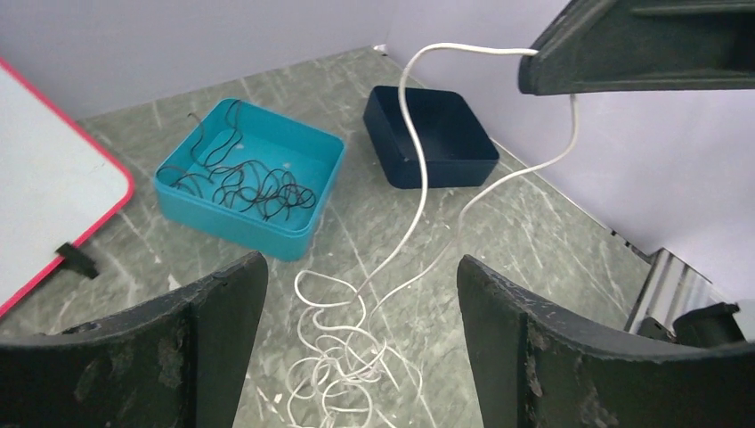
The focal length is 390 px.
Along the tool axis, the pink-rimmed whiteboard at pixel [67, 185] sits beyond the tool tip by 0.174 m.
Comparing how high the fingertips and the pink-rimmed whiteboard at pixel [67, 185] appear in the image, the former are lower.
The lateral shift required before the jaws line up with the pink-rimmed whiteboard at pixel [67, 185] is 0.298 m left.
